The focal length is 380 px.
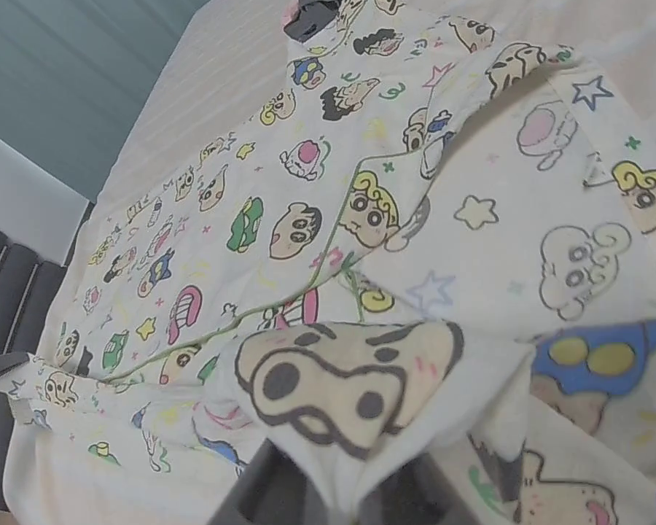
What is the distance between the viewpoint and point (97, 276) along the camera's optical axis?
476mm

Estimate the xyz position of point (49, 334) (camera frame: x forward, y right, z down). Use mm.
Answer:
(497, -413, 124)

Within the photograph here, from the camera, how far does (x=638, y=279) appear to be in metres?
0.135

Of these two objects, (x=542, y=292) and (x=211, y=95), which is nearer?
(x=542, y=292)

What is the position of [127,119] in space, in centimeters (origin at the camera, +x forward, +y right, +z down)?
(169.7, -103.2, -69.0)

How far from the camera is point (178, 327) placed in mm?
298

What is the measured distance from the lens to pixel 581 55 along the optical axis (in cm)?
17.8

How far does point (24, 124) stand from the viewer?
1.558 meters

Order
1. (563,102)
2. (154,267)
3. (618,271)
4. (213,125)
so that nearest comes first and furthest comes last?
(618,271) → (563,102) → (154,267) → (213,125)

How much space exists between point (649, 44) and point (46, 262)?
7.498 feet

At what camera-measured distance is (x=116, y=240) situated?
0.495 m

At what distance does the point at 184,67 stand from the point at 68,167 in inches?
62.21

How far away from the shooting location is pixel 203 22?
0.954 metres

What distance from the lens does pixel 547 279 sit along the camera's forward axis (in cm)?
16.1

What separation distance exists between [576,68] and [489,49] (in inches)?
2.35

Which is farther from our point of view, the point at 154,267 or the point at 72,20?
the point at 72,20

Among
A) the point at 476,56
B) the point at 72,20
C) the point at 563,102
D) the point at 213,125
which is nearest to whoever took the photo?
the point at 563,102

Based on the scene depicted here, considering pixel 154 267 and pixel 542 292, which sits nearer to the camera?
pixel 542 292

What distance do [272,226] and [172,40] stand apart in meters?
1.543

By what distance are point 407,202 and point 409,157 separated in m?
0.032

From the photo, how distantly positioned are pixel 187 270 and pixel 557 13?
37.2 centimetres

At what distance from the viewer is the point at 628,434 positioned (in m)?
0.106

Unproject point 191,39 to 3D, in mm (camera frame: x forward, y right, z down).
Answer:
(923, -401, -625)
